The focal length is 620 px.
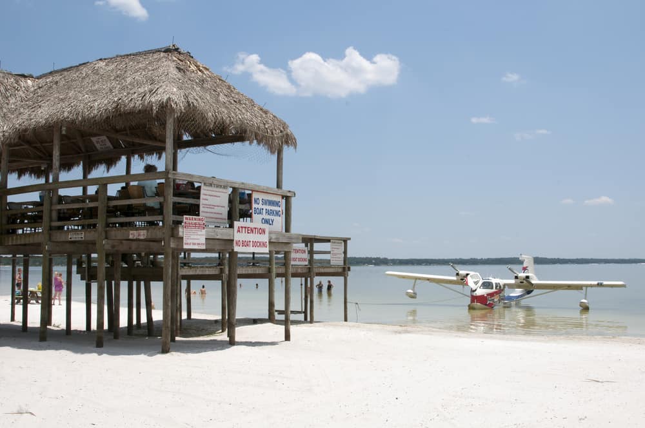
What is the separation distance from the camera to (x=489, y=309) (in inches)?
1372

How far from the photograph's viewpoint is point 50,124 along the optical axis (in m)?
11.9

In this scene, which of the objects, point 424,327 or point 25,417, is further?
point 424,327

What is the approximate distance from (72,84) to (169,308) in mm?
5557

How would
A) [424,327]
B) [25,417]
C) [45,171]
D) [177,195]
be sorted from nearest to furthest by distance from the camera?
[25,417] → [177,195] → [45,171] → [424,327]

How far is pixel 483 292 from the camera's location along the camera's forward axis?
34406 millimetres

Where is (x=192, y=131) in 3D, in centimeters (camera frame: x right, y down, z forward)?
(-292, -185, 1391)

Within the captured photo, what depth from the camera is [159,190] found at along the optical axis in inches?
454

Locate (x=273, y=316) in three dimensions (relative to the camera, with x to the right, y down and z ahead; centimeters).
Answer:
(-134, 280, 1688)

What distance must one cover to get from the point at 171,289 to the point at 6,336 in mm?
3913

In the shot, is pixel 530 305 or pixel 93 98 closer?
pixel 93 98

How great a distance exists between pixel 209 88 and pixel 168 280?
3961 mm

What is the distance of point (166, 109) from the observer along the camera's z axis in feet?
35.0

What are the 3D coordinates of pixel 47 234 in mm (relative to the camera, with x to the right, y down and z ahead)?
(-5259, 388, 11836)

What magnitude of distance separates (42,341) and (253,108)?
6276 mm

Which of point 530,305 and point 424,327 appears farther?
point 530,305

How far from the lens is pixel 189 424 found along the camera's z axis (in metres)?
6.48

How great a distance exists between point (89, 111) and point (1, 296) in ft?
85.9

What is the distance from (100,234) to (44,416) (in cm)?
483

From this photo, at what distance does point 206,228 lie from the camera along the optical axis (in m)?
11.1

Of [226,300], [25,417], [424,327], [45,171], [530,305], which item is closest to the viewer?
[25,417]

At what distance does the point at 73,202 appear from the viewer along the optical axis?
13555 millimetres

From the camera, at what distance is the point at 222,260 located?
1514 cm
